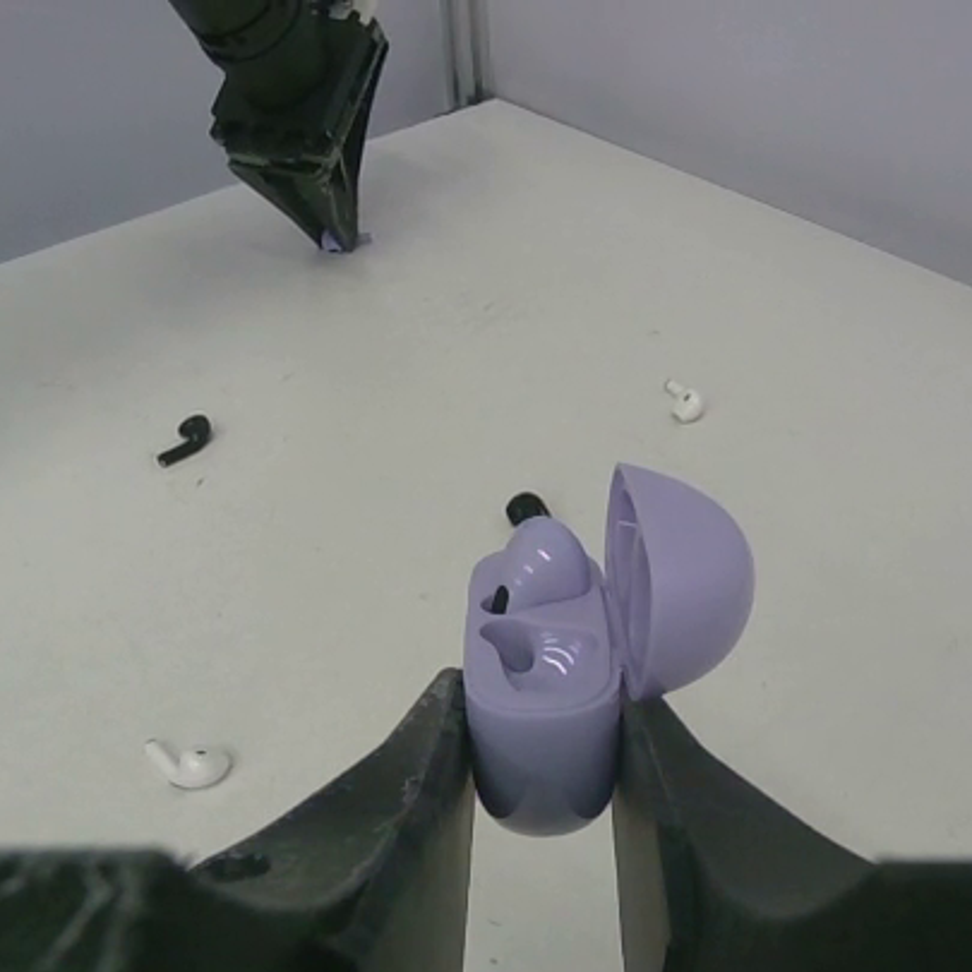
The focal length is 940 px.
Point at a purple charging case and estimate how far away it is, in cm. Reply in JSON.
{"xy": [651, 625], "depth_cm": 11.2}
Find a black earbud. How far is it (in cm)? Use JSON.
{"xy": [198, 430], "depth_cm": 45.3}
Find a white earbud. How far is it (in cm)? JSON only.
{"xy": [202, 766], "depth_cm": 32.2}
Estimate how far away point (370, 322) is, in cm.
53.5
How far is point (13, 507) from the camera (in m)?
0.427
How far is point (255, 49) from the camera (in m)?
0.460
